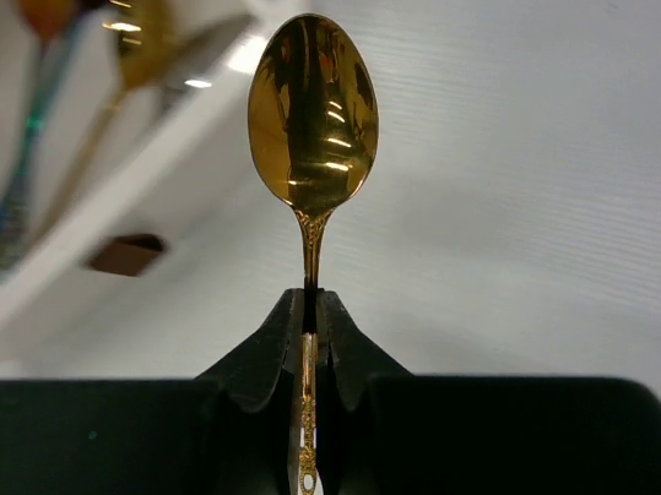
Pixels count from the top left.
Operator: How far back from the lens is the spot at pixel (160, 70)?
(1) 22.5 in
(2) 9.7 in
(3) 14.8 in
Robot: 2
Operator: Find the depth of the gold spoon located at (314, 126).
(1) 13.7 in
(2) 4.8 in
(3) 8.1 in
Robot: 2
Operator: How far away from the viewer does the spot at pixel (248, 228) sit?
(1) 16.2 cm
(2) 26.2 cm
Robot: 2
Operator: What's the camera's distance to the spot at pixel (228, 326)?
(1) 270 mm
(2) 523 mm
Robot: 1
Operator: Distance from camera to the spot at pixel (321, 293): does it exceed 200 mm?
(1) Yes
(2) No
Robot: 2
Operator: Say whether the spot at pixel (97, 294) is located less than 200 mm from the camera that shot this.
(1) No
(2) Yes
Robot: 1
